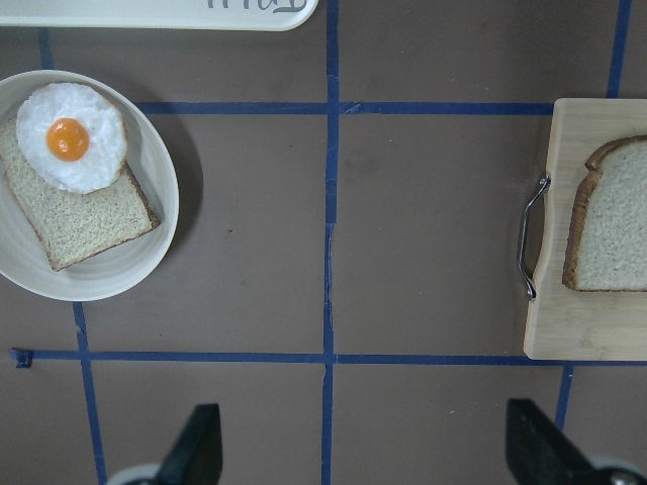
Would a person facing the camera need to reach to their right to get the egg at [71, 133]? Yes.
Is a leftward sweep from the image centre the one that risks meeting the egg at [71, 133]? Yes.
